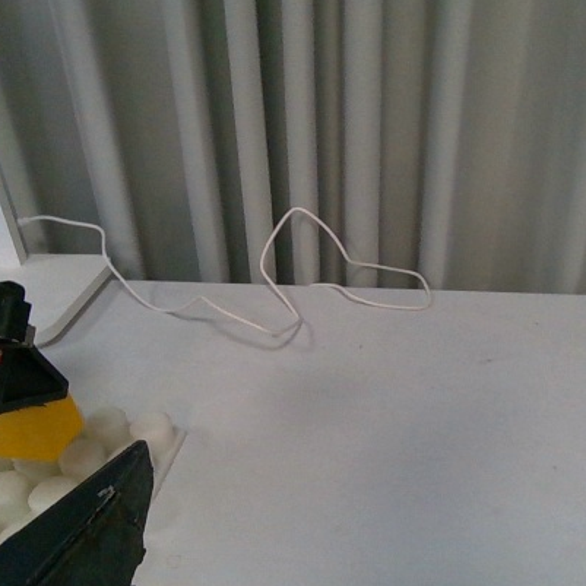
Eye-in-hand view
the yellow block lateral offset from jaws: left 16.9 cm
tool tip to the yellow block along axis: 16.4 cm
